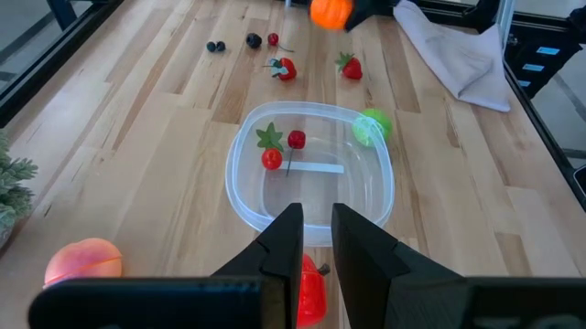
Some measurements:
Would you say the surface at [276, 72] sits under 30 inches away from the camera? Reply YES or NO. YES.
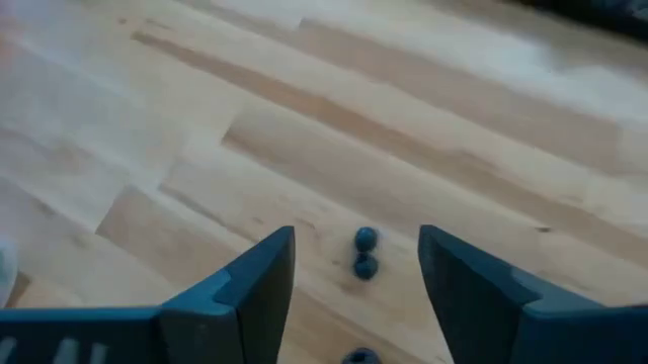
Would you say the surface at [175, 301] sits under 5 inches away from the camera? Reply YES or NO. YES.
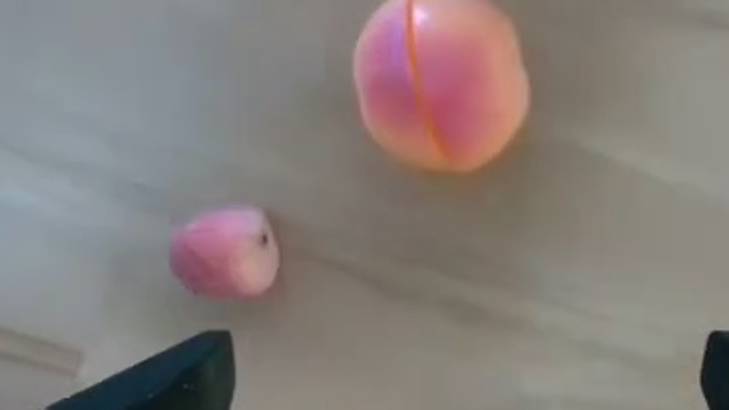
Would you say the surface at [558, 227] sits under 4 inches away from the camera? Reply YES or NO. NO.
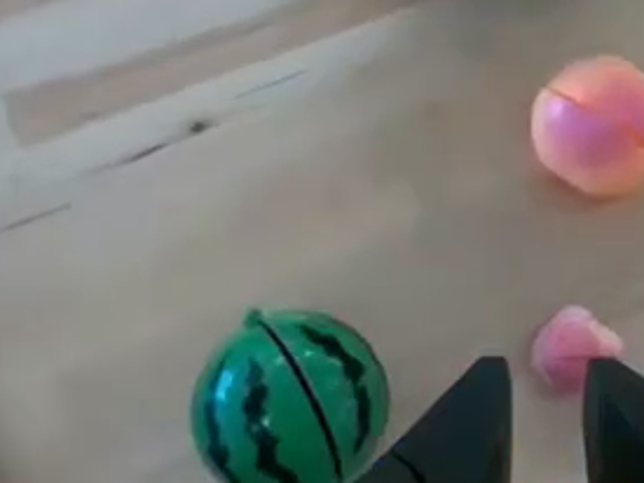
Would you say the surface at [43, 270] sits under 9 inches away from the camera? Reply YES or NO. NO.
